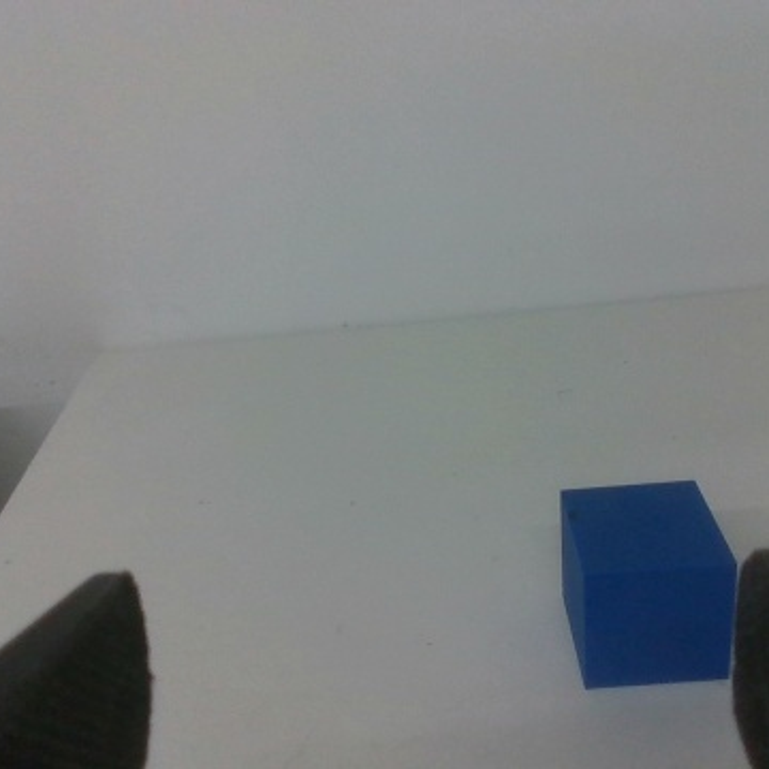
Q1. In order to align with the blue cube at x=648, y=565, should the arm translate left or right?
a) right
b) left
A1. a)

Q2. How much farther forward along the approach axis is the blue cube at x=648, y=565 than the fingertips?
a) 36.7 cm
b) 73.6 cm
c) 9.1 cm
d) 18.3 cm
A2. d)

